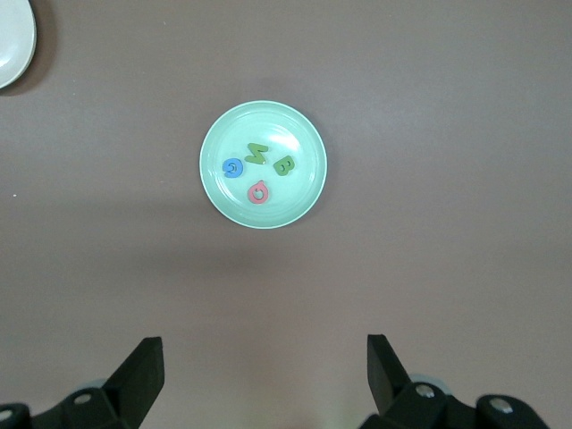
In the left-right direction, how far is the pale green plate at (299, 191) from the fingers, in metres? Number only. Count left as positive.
-0.034

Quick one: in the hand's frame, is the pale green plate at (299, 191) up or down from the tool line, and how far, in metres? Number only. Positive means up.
0.052

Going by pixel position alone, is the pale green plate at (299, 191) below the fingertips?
no

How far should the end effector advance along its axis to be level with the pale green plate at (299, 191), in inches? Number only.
16.1

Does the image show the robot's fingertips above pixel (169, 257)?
no

